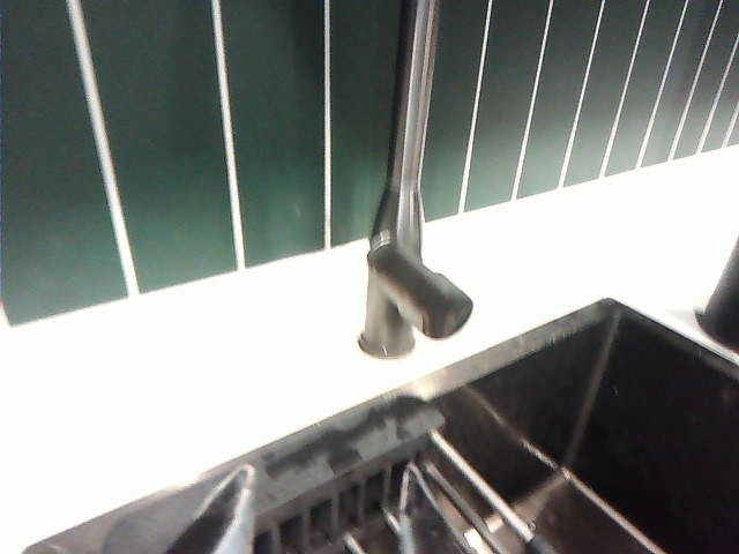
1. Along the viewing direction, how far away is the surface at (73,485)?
I'd say 0.300 m.
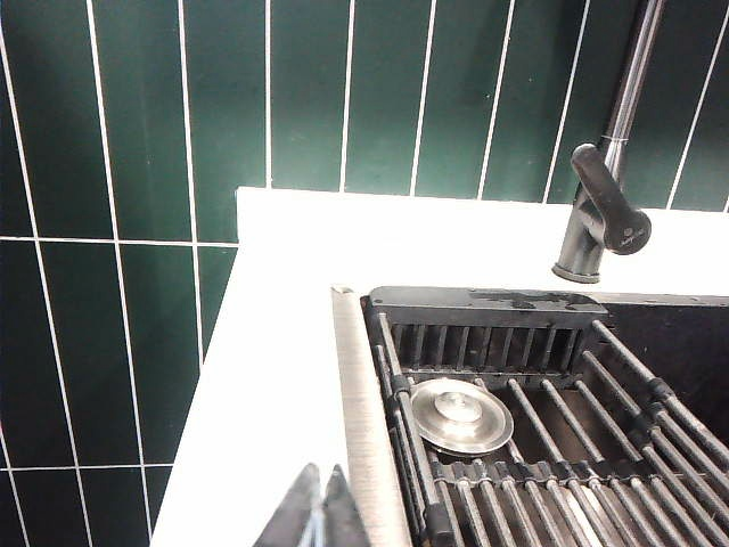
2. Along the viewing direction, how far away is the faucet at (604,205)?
I'd say 0.443 m.
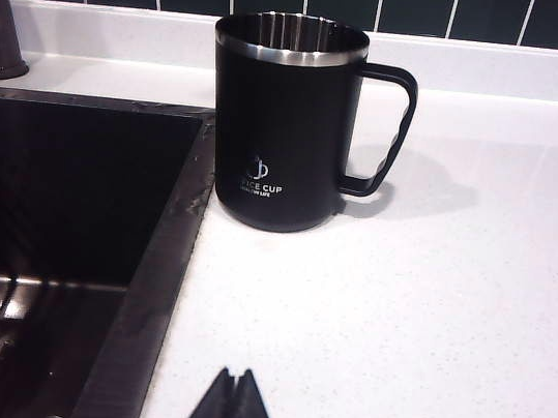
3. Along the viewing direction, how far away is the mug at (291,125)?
I'd say 0.246 m.
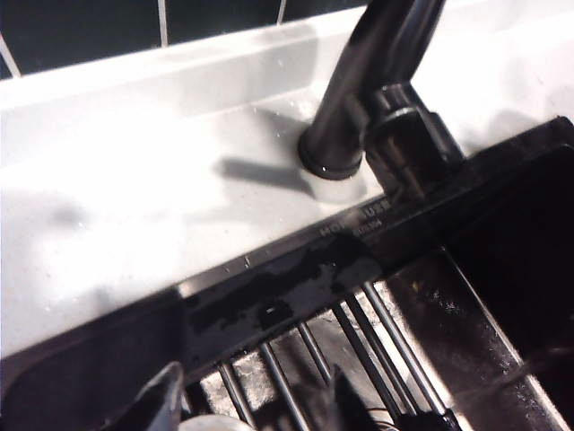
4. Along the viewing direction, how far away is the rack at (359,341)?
I'd say 0.308 m.
